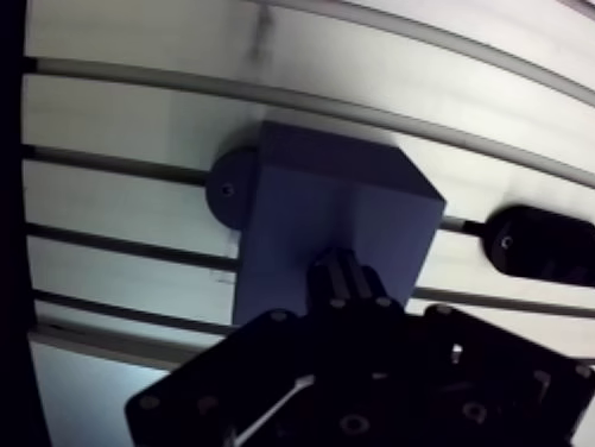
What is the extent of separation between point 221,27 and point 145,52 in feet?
0.130

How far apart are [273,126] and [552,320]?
25.5 cm

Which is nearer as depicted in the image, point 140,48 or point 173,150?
point 140,48

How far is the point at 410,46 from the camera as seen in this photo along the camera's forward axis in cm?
21.3

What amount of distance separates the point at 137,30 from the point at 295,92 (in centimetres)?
8.5

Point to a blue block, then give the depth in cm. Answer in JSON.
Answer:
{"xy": [334, 208], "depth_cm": 17.2}

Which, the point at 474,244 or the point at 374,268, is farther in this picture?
the point at 474,244

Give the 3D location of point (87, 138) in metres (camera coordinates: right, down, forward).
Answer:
(-0.111, -0.046, 0.221)

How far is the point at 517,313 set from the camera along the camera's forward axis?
0.298m

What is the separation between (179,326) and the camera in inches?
11.17

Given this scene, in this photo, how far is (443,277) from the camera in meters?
0.277

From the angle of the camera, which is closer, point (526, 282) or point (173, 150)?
point (173, 150)

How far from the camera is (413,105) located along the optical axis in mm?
227

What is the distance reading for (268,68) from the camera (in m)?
0.214

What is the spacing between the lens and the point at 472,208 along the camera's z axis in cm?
25.6

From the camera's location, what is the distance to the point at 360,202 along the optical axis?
0.564 feet

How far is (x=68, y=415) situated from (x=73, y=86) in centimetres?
24.7

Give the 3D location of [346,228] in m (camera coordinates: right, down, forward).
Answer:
(0.019, 0.002, 0.176)
